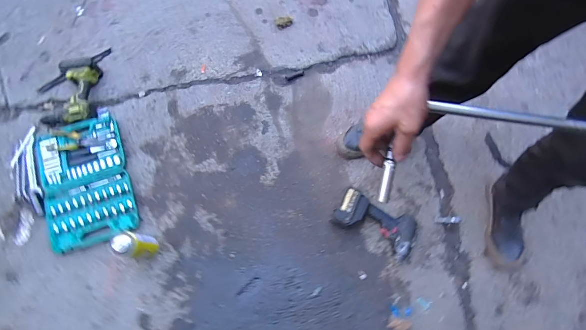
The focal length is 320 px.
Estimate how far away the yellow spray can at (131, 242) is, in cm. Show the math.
Edge pixels: (110, 240), (159, 250)
Real span parallel to the image plane: about 13.3 cm
Span in the image = sqrt((159 - 110)^2 + (250 - 240)^2) = 50 px
Distance from the camera = focal length * real span / span in the image = 320 * 13.3 / 50 = 85.1 cm
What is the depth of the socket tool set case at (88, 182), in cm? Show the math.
Edge pixels: (70, 125), (97, 244)
Real span parallel to the image plane: about 37.4 cm
Span in the image = sqrt((97 - 70)^2 + (244 - 125)^2) = 122 px
Distance from the camera = focal length * real span / span in the image = 320 * 37.4 / 122 = 98.1 cm
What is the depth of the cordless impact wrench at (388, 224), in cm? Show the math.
Edge pixels: (335, 209), (410, 252)
Real span parallel to the image plane: about 26.0 cm
Span in the image = sqrt((410 - 335)^2 + (252 - 209)^2) = 86 px
Distance from the camera = focal length * real span / span in the image = 320 * 26.0 / 86 = 96.7 cm
